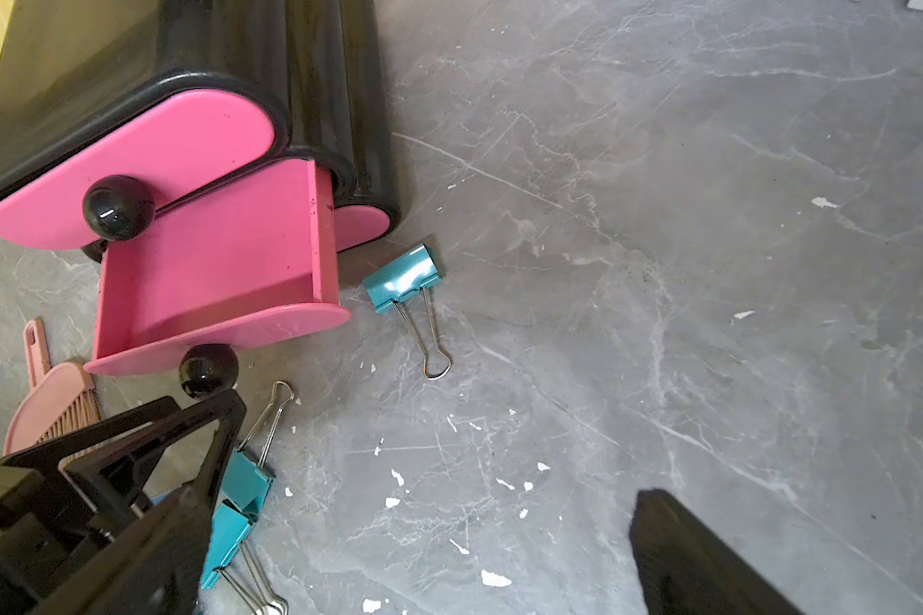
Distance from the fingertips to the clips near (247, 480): 274 mm.
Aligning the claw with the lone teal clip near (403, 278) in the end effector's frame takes 6 mm to the left and 67 mm down.
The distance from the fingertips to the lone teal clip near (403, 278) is 219 mm.
